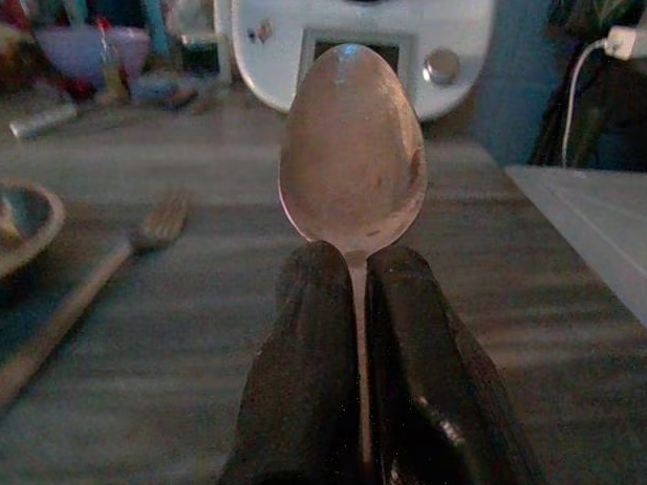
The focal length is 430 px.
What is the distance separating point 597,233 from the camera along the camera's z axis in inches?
12.24

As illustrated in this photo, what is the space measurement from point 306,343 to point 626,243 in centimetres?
32.0

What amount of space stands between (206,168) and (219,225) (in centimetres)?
11.6

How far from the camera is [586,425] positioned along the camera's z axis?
0.557 ft

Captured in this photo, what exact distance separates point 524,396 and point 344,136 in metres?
0.14

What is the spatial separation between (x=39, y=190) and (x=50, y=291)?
6.9 cm

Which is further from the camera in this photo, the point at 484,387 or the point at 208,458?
the point at 208,458

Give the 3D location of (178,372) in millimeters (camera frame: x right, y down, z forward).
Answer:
(-64, 57, 186)

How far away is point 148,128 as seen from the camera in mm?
468

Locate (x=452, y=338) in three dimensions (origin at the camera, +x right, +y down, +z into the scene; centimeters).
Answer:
(2.0, 1.5, 6.6)

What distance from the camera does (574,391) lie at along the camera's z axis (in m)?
0.18

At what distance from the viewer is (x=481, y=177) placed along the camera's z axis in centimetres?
39.4

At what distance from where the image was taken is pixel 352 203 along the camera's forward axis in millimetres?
128

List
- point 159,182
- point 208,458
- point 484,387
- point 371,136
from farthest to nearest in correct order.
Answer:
point 159,182 → point 208,458 → point 371,136 → point 484,387

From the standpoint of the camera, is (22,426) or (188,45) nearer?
(22,426)

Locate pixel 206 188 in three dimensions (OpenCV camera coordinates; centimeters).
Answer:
(-9.9, -4.6, 35.3)

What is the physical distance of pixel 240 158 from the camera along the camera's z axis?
0.42 m

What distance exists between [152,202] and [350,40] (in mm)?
279

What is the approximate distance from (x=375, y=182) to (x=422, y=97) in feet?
1.16

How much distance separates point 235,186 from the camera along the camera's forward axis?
1.172 ft

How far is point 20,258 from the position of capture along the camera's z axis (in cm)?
20.7

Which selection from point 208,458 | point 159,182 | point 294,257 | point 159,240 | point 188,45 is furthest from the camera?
point 188,45

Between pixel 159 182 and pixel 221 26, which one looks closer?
pixel 159 182
